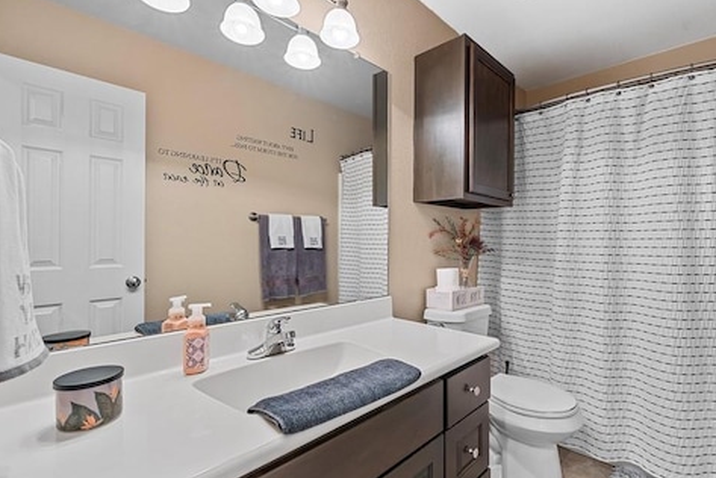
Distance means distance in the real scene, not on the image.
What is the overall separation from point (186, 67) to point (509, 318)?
2.07m

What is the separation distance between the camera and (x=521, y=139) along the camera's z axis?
86.0 inches

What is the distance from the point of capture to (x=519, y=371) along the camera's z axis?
2155 millimetres

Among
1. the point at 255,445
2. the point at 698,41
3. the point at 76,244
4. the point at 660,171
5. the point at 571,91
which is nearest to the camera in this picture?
the point at 255,445

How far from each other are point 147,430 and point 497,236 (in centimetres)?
206

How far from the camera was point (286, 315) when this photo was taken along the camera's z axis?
129 centimetres

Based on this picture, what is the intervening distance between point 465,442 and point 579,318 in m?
1.14

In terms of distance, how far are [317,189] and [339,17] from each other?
0.64 metres

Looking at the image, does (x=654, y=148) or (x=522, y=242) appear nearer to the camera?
(x=654, y=148)

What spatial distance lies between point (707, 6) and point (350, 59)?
1.83 metres

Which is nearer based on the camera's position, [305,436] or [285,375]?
[305,436]

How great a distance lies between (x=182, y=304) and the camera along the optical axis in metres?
1.10

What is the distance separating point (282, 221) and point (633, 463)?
6.76ft

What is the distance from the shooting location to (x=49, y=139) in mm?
941

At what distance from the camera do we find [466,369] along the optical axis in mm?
1139

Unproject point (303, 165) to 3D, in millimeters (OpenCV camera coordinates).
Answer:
(-182, -262, 1357)

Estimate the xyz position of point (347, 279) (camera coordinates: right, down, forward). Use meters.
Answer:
(-0.03, 0.16, 1.50)

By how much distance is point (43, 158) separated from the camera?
0.93 m

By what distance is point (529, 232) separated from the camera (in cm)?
214

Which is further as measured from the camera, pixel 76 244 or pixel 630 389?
pixel 630 389

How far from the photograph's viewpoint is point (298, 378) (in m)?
1.15

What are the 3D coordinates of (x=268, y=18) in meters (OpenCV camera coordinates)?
(-0.29, -0.75, 1.31)

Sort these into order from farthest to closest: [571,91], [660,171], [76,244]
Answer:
[571,91], [660,171], [76,244]
